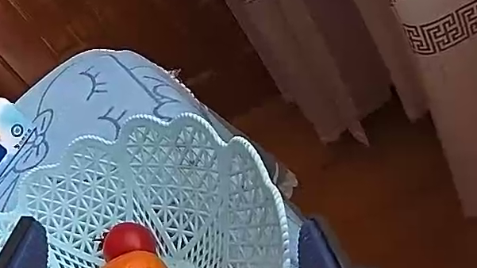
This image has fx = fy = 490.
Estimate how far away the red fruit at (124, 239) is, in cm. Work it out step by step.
Real size ≈ 2.7 cm
Opposite edges: (103, 243), (153, 235)
Size in the image = √((153 - 103)² + (243 - 235)²) = 51 px
Depth = focal length × real size / size in the image = 490 × 2.7 / 51 = 25.9 cm
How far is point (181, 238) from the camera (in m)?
0.254
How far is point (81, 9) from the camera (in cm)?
134.1
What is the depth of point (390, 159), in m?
1.004
